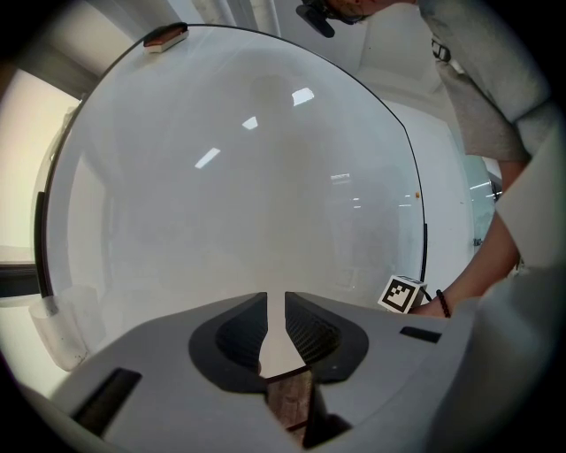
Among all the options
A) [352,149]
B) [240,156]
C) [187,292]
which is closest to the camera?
[187,292]

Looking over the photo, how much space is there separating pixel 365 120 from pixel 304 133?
0.281m

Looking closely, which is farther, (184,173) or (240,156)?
(240,156)

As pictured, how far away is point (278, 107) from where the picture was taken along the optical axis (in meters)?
0.187

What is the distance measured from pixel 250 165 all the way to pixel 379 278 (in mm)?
384

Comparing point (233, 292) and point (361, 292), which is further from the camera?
point (361, 292)

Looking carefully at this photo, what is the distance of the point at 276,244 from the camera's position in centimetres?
17.9

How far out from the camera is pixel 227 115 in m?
0.155

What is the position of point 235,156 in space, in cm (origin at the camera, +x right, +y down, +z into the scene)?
(-6.1, -9.3, 16.1)

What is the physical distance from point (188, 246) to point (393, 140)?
28.09 inches

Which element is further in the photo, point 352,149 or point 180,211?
point 352,149

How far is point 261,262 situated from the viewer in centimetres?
17.0

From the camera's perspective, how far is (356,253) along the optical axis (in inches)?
9.72

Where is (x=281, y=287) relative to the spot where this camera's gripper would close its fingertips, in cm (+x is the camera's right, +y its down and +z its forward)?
(-0.8, 3.5, 7.0)

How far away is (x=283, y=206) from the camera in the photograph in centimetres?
18.4

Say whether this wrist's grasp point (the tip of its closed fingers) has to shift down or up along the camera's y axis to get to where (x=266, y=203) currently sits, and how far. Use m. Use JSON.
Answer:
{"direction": "up", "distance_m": 0.083}

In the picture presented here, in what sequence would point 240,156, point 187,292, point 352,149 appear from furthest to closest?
1. point 352,149
2. point 240,156
3. point 187,292

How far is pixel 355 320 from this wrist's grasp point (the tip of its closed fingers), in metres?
0.062

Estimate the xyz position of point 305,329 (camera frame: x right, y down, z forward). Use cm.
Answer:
(1.6, 7.0, 7.6)

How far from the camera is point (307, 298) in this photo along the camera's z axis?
3.44 inches

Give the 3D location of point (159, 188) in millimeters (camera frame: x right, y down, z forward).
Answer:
(-146, -46, 124)

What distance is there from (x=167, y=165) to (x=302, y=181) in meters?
0.186

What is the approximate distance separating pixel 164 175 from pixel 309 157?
0.699 ft

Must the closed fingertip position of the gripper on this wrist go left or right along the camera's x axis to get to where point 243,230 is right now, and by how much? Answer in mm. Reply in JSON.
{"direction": "left", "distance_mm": 55}

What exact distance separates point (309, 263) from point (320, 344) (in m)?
0.141

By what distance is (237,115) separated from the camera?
6.34 inches

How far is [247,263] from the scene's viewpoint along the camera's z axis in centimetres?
16.3
